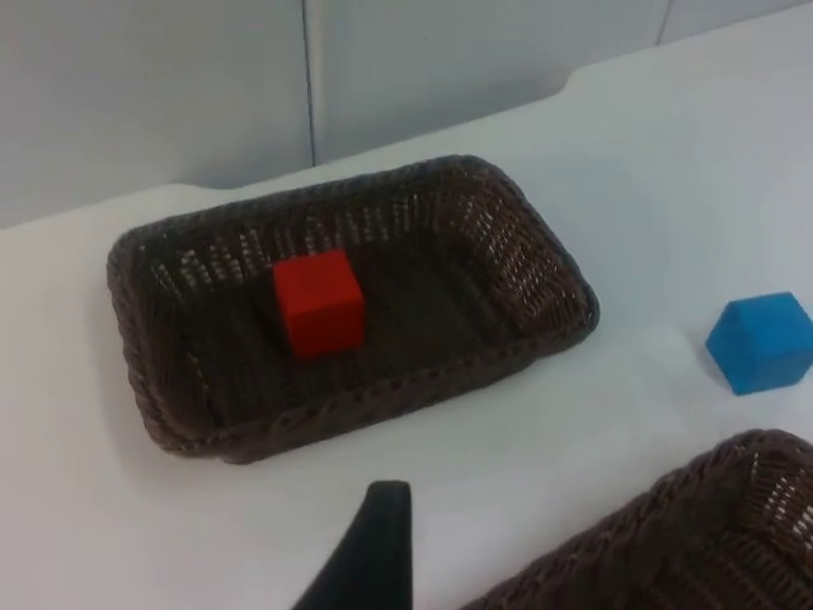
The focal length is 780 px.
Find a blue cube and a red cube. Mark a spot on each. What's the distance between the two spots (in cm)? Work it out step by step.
Blue cube: at (760, 342), depth ~ 52.3 cm
Red cube: at (320, 298), depth ~ 49.7 cm
Difference across the image ~ 29.2 cm
Depth difference = 52.3 - 49.7 = 2.6 cm
Straight-line distance = sqrt(difference across the image**2 + depth difference**2) = sqrt(29.2**2 + 2.6**2) = 29.3 cm
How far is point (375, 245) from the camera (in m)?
0.597
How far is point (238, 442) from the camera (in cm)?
42.7
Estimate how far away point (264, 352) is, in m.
0.533
